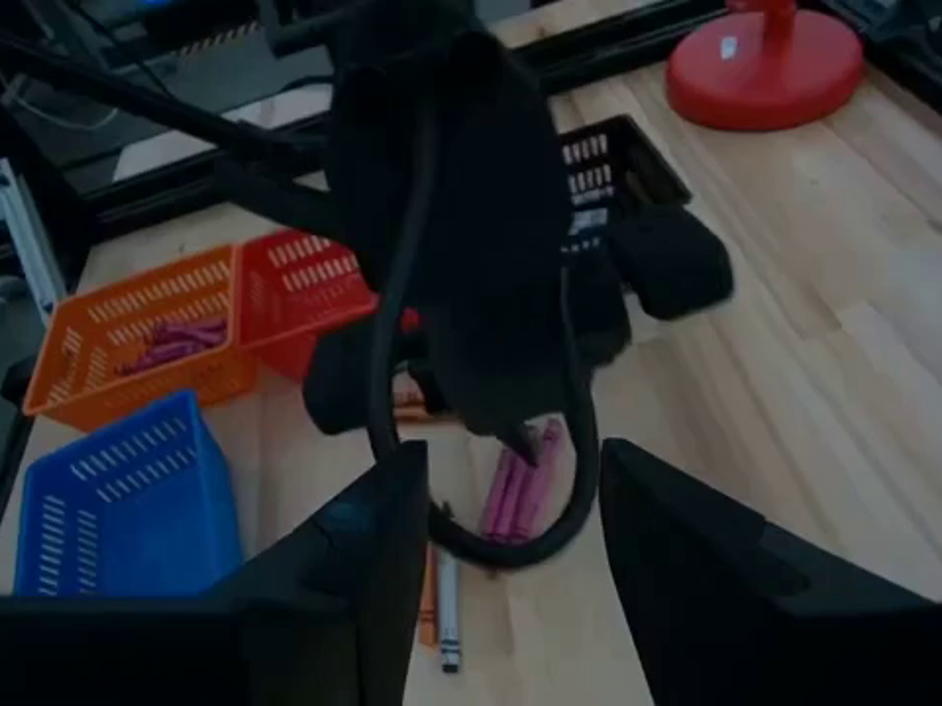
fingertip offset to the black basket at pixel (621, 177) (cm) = right 11, up 1, forward 40
